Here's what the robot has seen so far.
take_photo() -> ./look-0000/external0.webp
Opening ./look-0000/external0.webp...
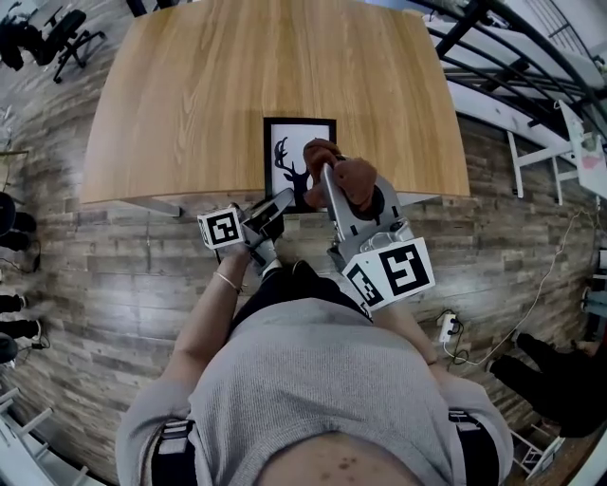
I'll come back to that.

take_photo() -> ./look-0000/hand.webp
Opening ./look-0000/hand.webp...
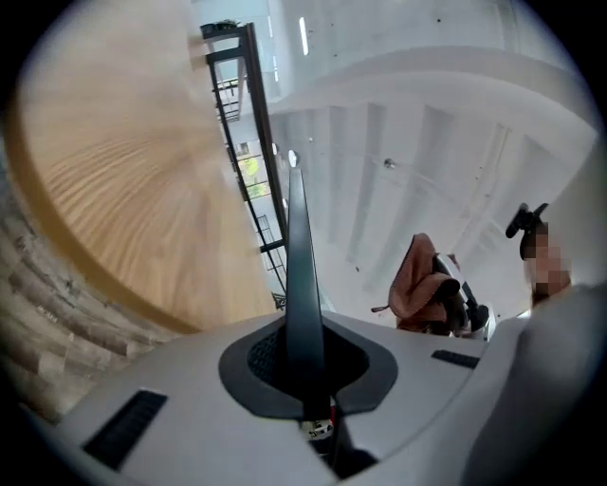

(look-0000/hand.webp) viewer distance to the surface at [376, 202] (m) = 3.8
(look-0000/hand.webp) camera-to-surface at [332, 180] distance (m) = 5.5
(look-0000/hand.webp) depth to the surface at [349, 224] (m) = 5.4
